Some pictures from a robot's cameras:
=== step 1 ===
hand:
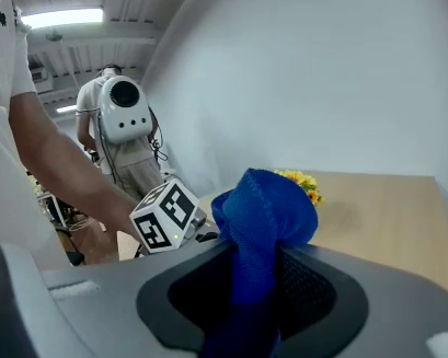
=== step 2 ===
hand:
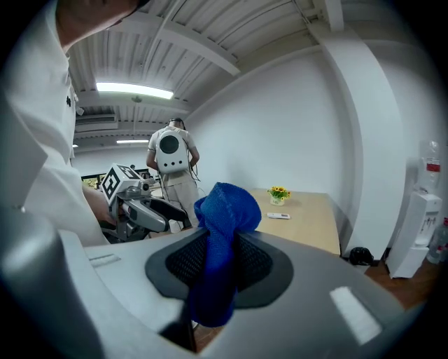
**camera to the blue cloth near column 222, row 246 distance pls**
3.5 inches

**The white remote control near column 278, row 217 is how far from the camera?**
25.5 inches

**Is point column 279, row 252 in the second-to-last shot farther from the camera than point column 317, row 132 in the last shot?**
No

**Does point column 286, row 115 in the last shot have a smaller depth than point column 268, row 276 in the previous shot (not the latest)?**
No

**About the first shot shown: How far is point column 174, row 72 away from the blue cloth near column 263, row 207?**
86.3 inches

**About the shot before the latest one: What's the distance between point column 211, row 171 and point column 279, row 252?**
63.7 inches

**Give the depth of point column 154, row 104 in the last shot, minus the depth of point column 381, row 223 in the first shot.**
60.7 inches

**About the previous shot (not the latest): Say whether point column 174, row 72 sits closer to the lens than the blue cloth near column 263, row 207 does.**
No

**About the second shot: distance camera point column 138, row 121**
105.3 inches

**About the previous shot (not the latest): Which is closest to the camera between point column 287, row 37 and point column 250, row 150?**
Point column 287, row 37

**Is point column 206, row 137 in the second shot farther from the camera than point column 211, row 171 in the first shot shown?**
Yes

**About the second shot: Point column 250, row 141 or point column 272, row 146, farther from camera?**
Point column 250, row 141

